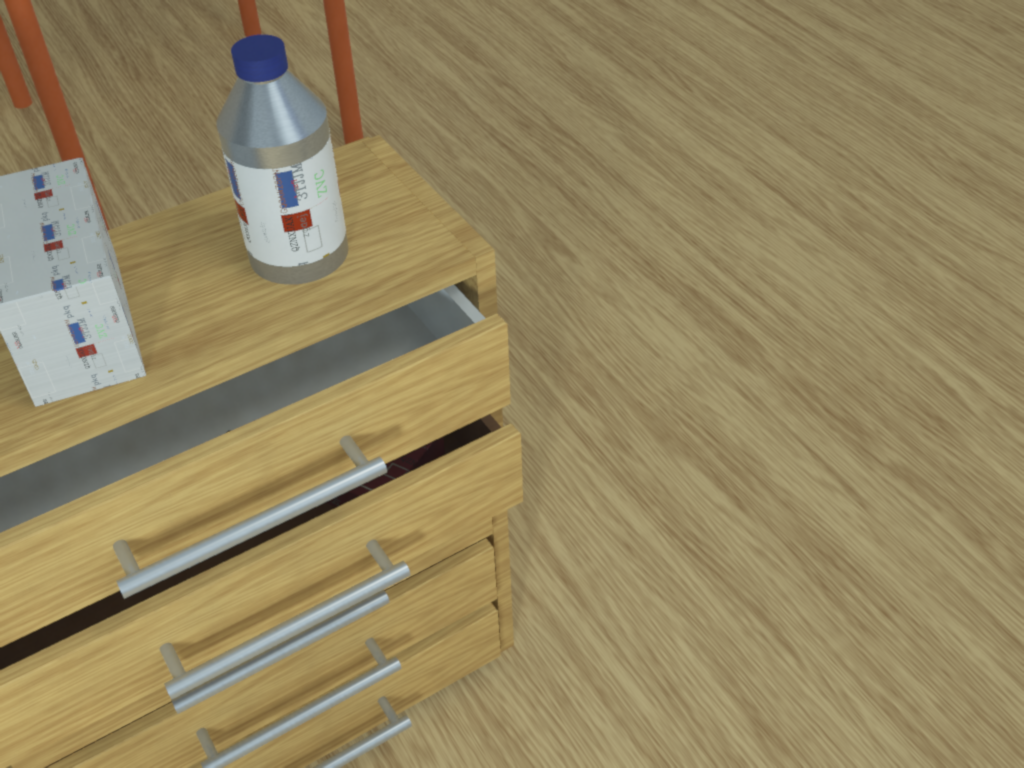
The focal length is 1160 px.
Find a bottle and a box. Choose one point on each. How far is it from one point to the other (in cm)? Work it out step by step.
Bottle: at (281, 167), depth ≈ 67.5 cm
Box: at (62, 286), depth ≈ 62.2 cm
Offset across the image ≈ 13.0 cm
Depth offset = 67.5 - 62.2 = 5.3 cm
Distance = √(offset across the image² + depth offset²) = √(13.0² + 5.3²) = 14.0 cm
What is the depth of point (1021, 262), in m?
1.46
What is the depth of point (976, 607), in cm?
110.7
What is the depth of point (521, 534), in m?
1.18
